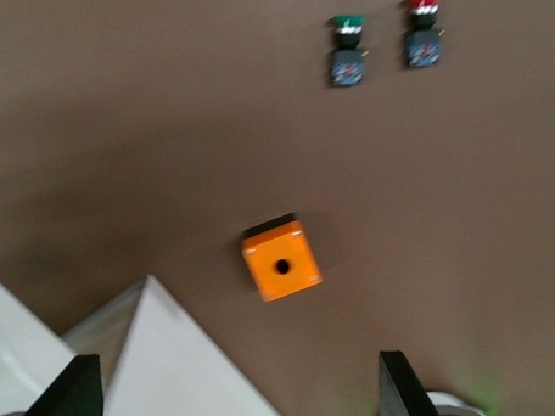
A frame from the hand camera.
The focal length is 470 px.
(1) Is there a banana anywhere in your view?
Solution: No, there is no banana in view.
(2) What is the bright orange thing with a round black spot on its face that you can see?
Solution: An orange cube-like block
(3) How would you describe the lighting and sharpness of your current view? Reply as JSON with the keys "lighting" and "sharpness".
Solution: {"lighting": "dim and uneven, with soft shadows", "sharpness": "slightly soft"}
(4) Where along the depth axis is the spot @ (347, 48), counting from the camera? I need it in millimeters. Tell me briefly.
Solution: Approximately 543 mm.
